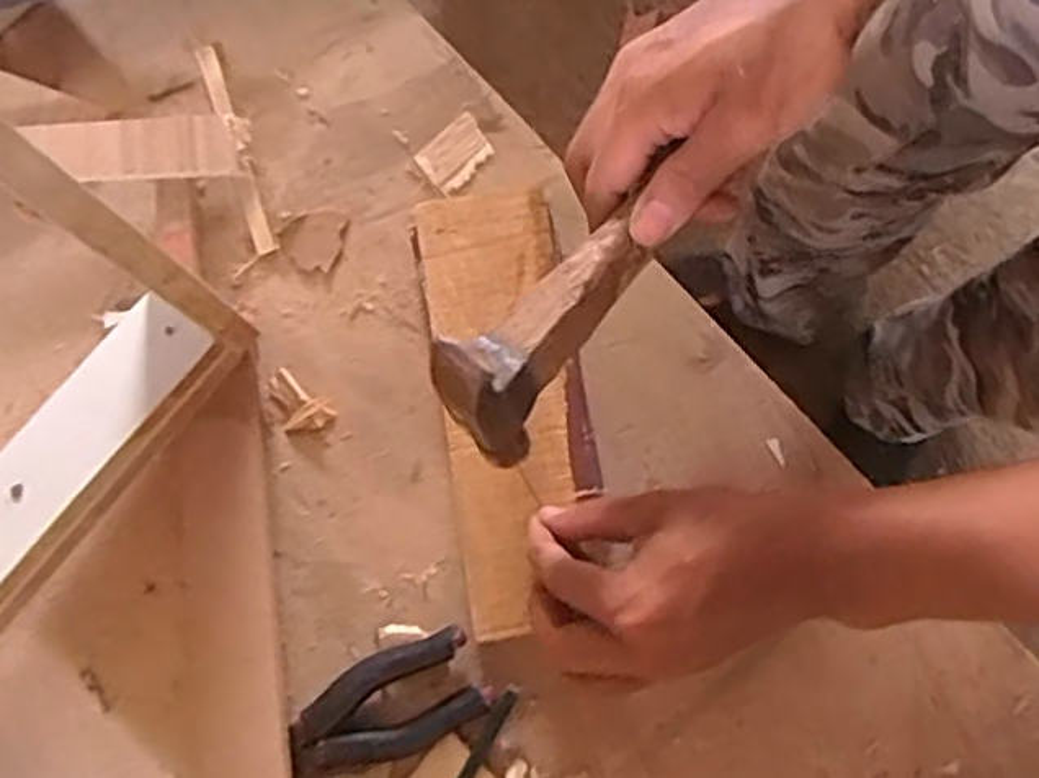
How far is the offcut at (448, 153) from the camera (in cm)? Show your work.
Opposite edges: (427, 180), (482, 132)
Actual size ≈ 4.3 cm
Size in pixels = √((482 - 427)² + (180 - 132)²) = 73 px
Focal length ≈ 930 px
Distance = focal length × actual size / size in pixels = 930 × 4.3 / 73 = 54.8 cm
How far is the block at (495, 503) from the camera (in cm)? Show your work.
Opposite edges: (460, 197), (526, 636)
Actual size ≈ 23.3 cm
Size in pixels = √((526 - 460)² + (636 - 197)²) = 444 px
Distance = focal length × actual size / size in pixels = 930 × 23.3 / 444 = 48.8 cm
